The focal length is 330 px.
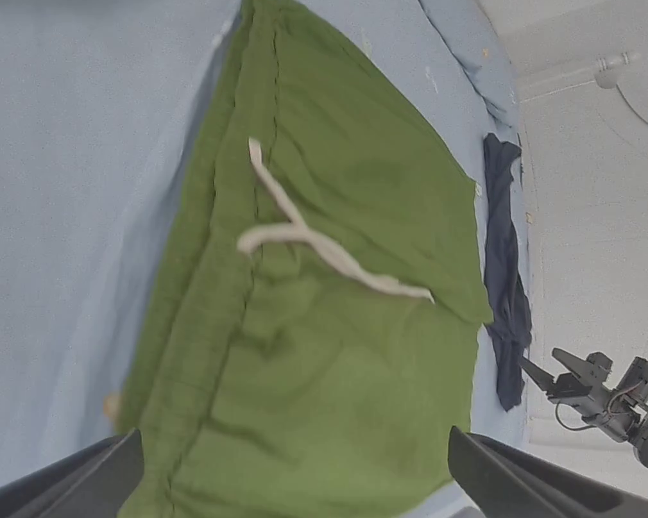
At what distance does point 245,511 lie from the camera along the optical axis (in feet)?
0.514

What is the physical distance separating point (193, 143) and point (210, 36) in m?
0.087

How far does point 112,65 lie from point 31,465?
208mm

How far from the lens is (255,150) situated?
0.190 metres

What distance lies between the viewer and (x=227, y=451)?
15.0cm

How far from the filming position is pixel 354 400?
22.7cm

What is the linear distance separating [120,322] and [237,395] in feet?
0.228

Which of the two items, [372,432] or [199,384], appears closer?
[199,384]

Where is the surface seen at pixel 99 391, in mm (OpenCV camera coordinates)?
(-105, 62, 129)

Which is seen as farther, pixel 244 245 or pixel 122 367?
pixel 244 245

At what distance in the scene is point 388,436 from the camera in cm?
25.4

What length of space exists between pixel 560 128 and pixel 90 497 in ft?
4.937

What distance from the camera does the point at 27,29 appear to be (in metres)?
0.113

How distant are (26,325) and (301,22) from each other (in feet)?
0.962

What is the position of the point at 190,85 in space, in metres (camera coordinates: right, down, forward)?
(-0.082, -0.110, 0.186)

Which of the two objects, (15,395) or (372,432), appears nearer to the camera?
(15,395)

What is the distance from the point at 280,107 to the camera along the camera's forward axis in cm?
21.5

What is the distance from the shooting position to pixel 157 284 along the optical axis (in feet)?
0.491

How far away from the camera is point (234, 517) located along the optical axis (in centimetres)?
15.2

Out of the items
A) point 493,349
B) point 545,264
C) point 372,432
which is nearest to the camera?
point 372,432

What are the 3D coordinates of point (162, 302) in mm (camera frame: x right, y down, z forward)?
(-78, 21, 149)

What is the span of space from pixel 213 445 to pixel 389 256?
0.205 metres

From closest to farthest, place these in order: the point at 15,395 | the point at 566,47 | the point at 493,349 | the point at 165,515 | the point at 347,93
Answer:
the point at 15,395 < the point at 165,515 < the point at 347,93 < the point at 493,349 < the point at 566,47
